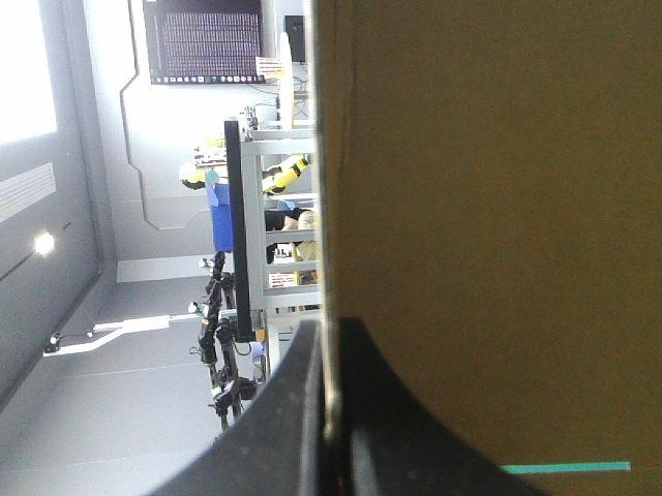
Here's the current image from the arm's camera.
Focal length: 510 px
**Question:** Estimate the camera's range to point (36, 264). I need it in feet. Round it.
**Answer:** about 13 ft

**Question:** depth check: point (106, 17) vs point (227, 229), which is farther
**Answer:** point (106, 17)

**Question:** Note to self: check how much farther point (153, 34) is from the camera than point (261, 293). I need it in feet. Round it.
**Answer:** about 10 ft

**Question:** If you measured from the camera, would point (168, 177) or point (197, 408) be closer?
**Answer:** point (197, 408)

